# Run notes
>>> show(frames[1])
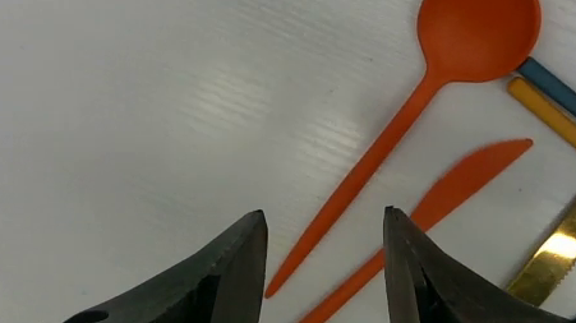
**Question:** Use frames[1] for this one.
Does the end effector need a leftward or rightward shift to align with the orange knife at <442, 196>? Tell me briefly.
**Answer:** Right for the orange knife at <442, 196>.

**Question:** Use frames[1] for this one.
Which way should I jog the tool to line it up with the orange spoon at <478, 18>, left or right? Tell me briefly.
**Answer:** My answer: right.

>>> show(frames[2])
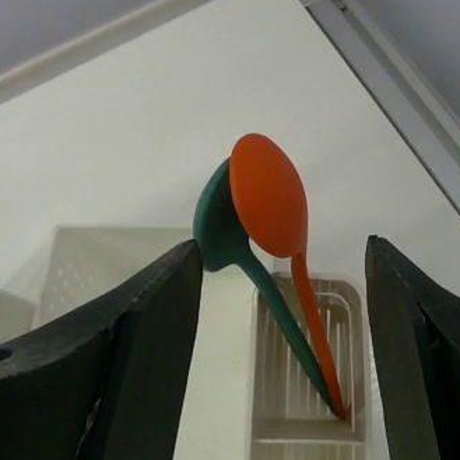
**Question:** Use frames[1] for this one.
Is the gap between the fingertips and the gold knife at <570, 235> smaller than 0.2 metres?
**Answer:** yep

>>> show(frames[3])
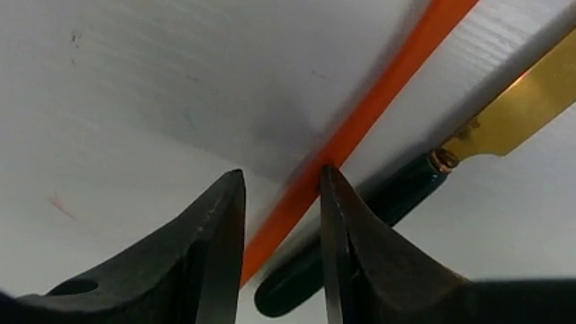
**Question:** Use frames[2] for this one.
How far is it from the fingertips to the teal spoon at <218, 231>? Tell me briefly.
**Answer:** That's about 0.042 metres.

